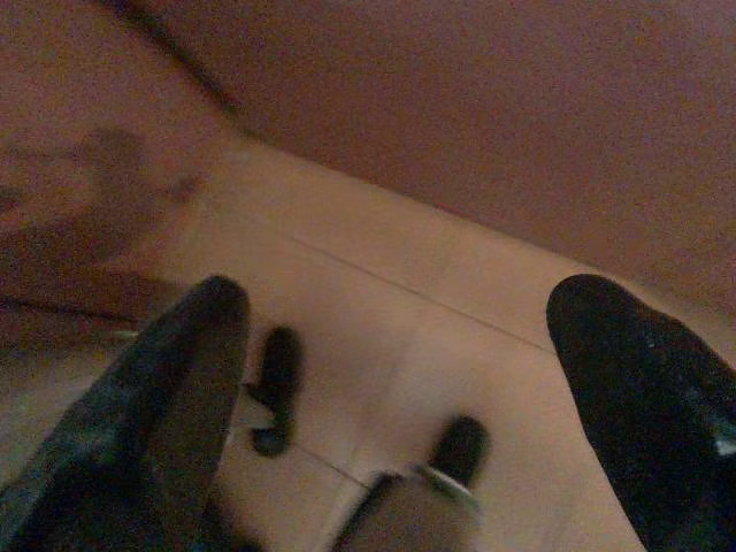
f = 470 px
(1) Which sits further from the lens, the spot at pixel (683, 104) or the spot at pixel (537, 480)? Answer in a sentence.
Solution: Between the spot at pixel (537, 480) and the spot at pixel (683, 104), the greater distance from the camera belongs to the spot at pixel (537, 480).
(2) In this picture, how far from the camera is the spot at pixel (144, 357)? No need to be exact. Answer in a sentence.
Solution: The range from the camera to the spot at pixel (144, 357) is 0.07 metres.
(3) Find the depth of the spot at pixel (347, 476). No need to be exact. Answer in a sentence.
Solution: The distance from the camera to the spot at pixel (347, 476) is 0.67 metres.
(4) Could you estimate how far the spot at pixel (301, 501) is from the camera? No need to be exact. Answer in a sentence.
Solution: The distance between the camera and the spot at pixel (301, 501) comes out to 0.68 metres.
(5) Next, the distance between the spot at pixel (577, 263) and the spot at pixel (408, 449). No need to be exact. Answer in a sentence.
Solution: The distance from the spot at pixel (577, 263) to the spot at pixel (408, 449) is 0.35 metres.
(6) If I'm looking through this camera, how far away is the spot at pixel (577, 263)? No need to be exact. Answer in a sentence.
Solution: The spot at pixel (577, 263) appears at a camera distance of 0.65 metres.
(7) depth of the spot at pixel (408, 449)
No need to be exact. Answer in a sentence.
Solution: Measured from the camera, the spot at pixel (408, 449) is 0.66 metres away.
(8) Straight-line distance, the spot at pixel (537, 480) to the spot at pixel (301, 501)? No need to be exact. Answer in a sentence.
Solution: The spot at pixel (537, 480) and the spot at pixel (301, 501) sit about 0.33 metres from each other.
